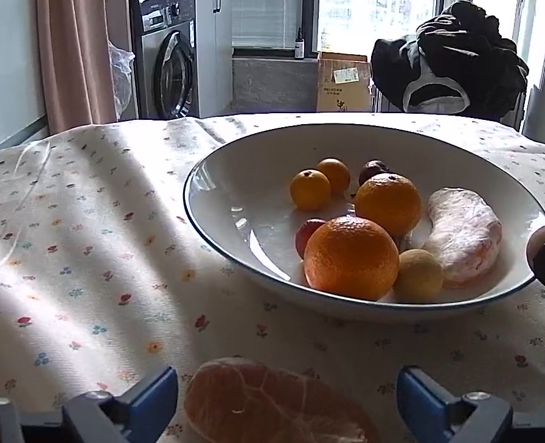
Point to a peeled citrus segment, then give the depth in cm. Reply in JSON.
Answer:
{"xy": [465, 237], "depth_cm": 22.9}

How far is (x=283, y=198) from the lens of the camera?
289 mm

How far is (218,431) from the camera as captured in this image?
0.133 m

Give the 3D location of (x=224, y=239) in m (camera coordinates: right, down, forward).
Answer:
(-0.023, 0.008, 0.216)

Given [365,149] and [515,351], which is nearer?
[515,351]

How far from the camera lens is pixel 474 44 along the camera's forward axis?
1.057 m

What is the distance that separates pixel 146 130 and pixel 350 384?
0.334 metres

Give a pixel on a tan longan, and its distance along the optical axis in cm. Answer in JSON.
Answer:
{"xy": [418, 275], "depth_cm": 20.0}

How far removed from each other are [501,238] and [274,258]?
5.04 inches

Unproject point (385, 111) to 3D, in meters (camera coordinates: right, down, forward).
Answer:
(0.318, -0.316, 1.233)

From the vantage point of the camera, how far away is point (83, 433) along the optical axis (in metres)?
0.076

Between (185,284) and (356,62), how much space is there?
2.362 metres

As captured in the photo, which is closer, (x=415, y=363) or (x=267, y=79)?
(x=415, y=363)

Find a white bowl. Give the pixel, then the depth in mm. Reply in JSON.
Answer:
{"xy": [227, 176], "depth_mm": 275}

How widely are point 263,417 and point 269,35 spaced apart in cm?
287.0

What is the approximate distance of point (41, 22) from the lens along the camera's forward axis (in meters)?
0.945

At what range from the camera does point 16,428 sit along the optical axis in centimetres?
7.4

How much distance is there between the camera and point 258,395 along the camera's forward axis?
134mm

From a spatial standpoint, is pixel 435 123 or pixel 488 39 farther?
pixel 488 39

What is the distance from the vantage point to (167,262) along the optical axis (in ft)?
0.787
